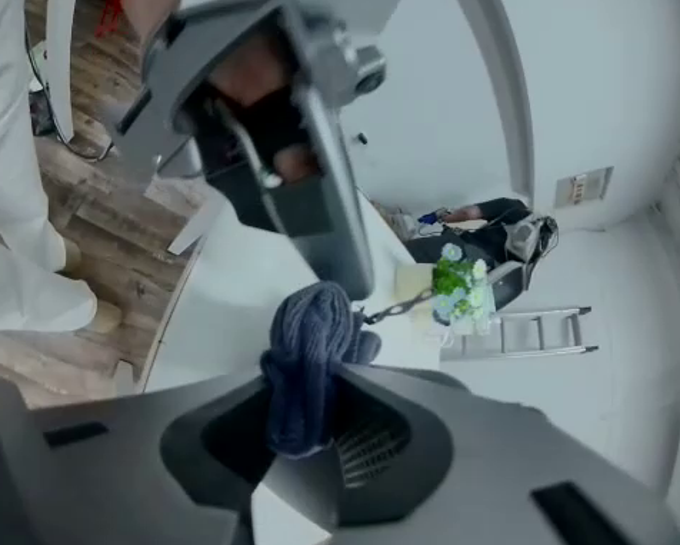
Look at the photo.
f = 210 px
more distant of the cloth at pixel (307, 354) / the spot at (483, 135) = spot at (483, 135)
camera depth of the spot at (372, 229) (cm) = 43.5
depth to the spot at (485, 239) (cm) = 117.0
line length the cloth at pixel (307, 354) to the spot at (152, 236) (cm) = 103.8
depth reading for the spot at (496, 334) (cm) = 192.9
camera-nearest of the spot at (236, 248) and the spot at (469, 143) = spot at (236, 248)
depth to the spot at (152, 236) (cm) = 72.4
real distance the spot at (485, 239) to the spot at (469, 143) (cm) = 77.3
